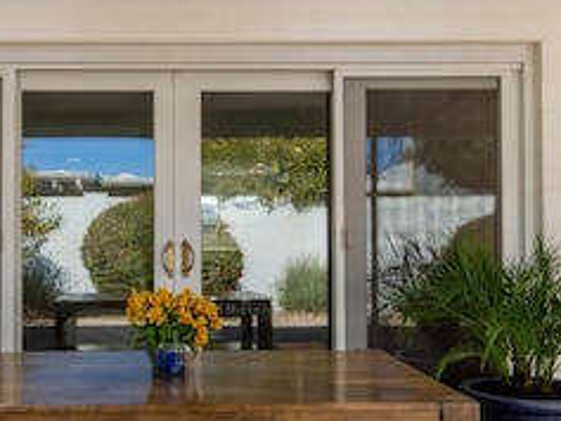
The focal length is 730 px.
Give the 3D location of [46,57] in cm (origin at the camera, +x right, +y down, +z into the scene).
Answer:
(-105, -68, 318)

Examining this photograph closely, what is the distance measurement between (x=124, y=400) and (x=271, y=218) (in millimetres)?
1909

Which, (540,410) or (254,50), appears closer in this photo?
(540,410)

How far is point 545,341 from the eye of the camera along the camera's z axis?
2957mm

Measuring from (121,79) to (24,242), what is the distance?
2.84ft

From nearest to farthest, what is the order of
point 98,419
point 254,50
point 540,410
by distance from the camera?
point 98,419, point 540,410, point 254,50

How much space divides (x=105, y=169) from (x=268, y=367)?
1568 mm

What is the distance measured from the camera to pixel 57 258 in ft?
10.6

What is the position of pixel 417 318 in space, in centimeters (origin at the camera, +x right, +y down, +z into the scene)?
(56, 46, 320)

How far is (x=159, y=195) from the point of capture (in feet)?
10.8

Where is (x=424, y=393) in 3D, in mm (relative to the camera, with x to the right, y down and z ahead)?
(322, 427, 1733)

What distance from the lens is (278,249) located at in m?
3.41

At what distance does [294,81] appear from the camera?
11.4ft

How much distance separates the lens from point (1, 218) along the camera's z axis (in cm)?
311

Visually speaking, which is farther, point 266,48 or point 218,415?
point 266,48

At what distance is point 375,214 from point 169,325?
174 cm

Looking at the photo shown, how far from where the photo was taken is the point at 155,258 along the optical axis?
3268mm

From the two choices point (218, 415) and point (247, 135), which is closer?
point (218, 415)

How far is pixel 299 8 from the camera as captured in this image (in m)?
3.34

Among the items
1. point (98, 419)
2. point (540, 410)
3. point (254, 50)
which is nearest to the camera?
point (98, 419)

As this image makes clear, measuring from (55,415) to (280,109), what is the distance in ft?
7.26

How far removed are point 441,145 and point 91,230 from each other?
1.66m

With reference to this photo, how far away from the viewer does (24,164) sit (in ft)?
10.5
